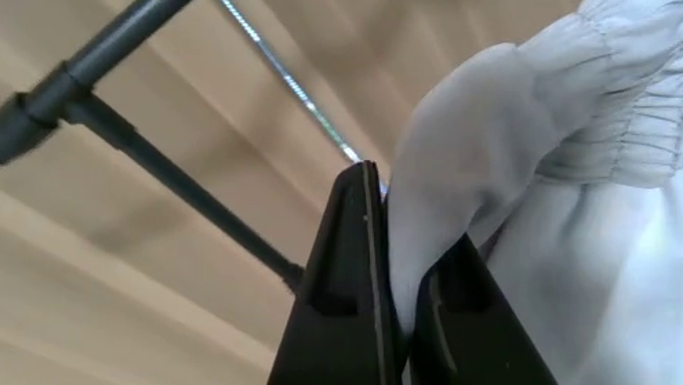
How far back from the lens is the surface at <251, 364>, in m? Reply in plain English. The distance from the camera to the surface at <251, 364> is 1.05 meters.
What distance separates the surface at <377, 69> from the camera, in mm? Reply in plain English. The depth of the surface at <377, 69> is 680 millimeters.
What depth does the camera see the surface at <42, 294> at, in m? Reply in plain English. In this image, the depth of the surface at <42, 294> is roughly 0.76 meters.
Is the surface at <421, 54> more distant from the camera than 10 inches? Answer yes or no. Yes
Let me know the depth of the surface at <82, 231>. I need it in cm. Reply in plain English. Looking through the camera, the surface at <82, 231> is about 70 centimeters away.
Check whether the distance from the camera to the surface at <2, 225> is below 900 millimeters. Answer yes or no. Yes
